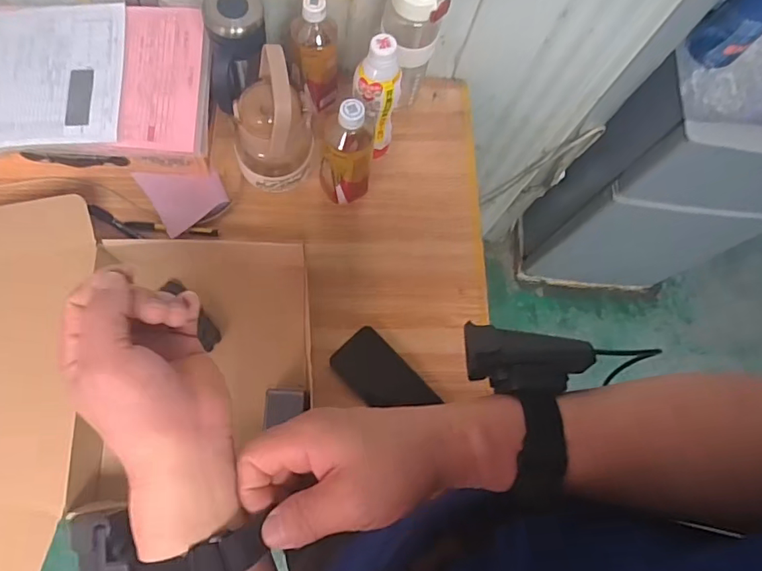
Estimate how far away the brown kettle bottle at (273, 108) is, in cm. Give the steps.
Opposite edges: (269, 43), (276, 191)
Real size ≈ 20.4 cm
Apparent size = √((276 - 269)² + (191 - 43)²) = 148 px
Focal length ≈ 500 px
Depth = focal length · real size / apparent size = 500 · 20.4 / 148 = 68.9 cm
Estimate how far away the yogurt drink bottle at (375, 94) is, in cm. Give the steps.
Opposite edges: (384, 33), (374, 157)
Real size ≈ 17.4 cm
Apparent size = √((384 - 374)² + (157 - 33)²) = 124 px
Depth = focal length · real size / apparent size = 500 · 17.4 / 124 = 70.2 cm
